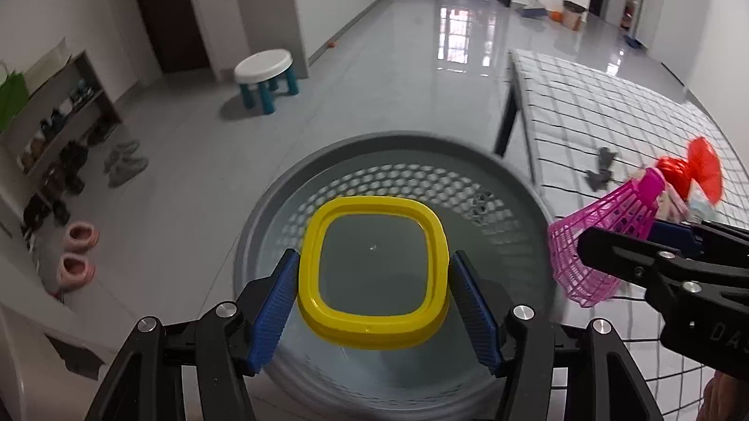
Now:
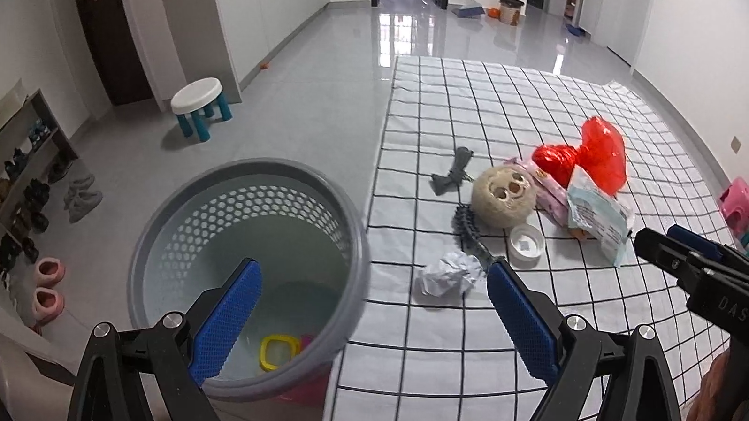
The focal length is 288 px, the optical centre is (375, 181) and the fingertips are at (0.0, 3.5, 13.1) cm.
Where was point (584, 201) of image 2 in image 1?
[700, 212]
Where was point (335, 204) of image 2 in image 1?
[520, 191]
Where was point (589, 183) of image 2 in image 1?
[702, 196]
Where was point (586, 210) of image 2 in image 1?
[701, 219]
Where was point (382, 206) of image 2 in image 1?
[554, 196]
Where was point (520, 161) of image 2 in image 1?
[653, 169]
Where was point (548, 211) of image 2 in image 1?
[671, 217]
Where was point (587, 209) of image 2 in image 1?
[702, 219]
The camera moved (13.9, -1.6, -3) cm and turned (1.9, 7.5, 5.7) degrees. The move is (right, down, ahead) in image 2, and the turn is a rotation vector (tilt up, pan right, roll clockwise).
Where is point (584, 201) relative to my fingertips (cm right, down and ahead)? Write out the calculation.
Same point in image 1: (700, 212)
Lens distortion: too large to triangulate
Depth by eye ≈ 24.2 cm
Right of the camera ≈ 21.8 cm
Down from the camera ≈ 2.1 cm
Offset = (right, down, depth) - fingertips = (21.8, 2.1, 24.2) - (0.0, 3.5, 13.1) = (21.8, -1.4, 11.1) cm
If I closed now, would that point be between the fingertips? no
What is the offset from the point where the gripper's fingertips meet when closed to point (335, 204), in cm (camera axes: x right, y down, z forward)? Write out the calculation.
Same point in image 1: (520, 191)
Lens distortion: too large to triangulate
Depth by eye ≈ 28.0 cm
Right of the camera = (x - centre x) * depth / focal length = (335 - 375) * 28.0 / 288 = -3.9 cm
Down from the camera = (y - centre y) * depth / focal length = (204 - 181) * 28.0 / 288 = 2.2 cm
Offset = (right, down, depth) - fingertips = (-3.9, 2.2, 28.0) - (0.0, 3.5, 13.1) = (-3.9, -1.3, 14.9) cm
If I closed now, would that point be between the fingertips? no
